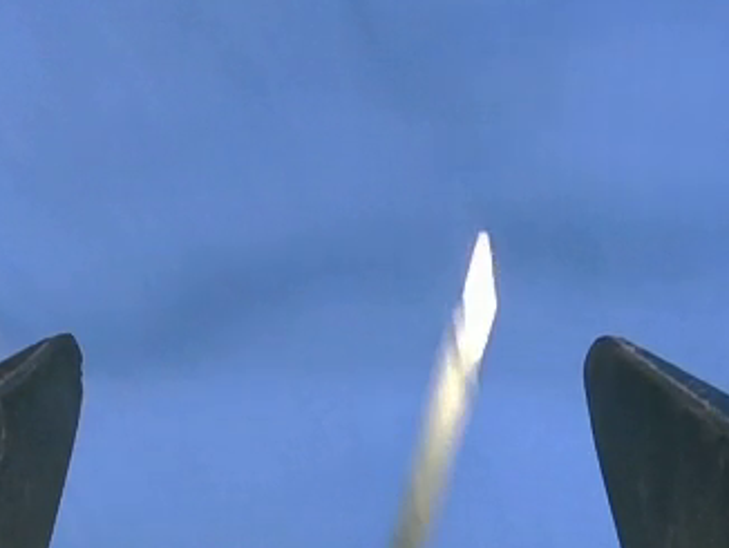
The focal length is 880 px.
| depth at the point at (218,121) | 26.6 cm |
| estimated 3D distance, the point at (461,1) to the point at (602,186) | 7.5 cm |
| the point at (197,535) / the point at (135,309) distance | 9.2 cm |
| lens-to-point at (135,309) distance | 28.9 cm |
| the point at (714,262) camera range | 29.1 cm |
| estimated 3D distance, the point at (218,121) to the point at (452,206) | 7.9 cm |
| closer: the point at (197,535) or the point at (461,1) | The point at (461,1) |
